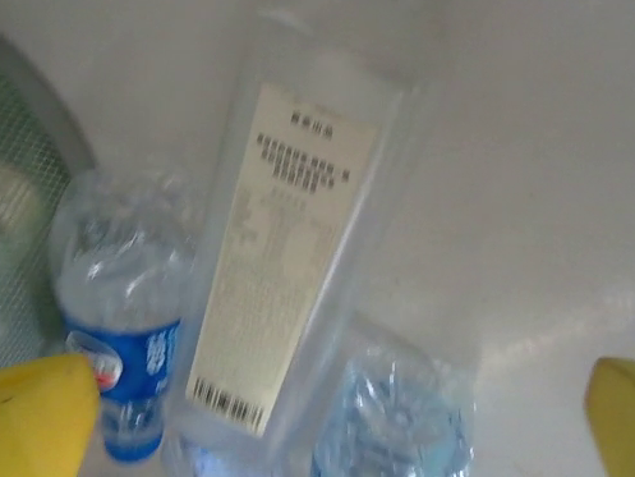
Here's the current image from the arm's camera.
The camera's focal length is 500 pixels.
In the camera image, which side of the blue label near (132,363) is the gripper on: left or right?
right
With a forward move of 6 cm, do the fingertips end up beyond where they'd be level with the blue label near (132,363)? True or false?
false
